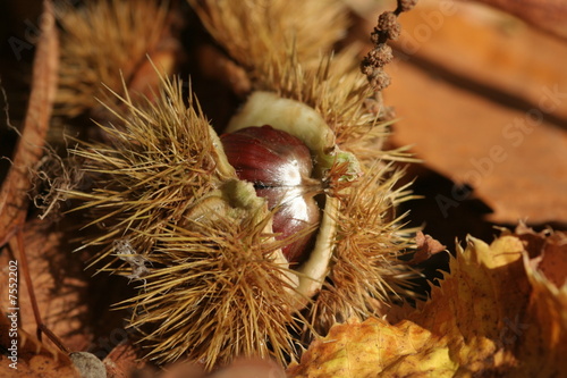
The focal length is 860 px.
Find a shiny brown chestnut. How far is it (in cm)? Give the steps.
Position in the image: (279, 182)
Edges: (251, 126), (311, 246)
Span in pixels = √((311 - 251)² + (246 - 126)²) = 134 px
Actual span ≈ 2.7 cm
Distance = focal length · actual span / span in pixels = 860 · 2.7 / 134 = 17.3 cm
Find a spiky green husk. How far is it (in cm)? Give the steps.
Position in the image: (186, 236)
Edges: (123, 100), (247, 354)
Span in pixels = √((247 - 123)² + (354 - 100)²) = 283 px
Actual span ≈ 5.6 cm
Distance = focal length · actual span / span in pixels = 860 · 5.6 / 283 = 17.0 cm
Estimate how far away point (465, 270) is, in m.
0.170
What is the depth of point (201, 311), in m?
0.171
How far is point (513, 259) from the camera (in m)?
0.164
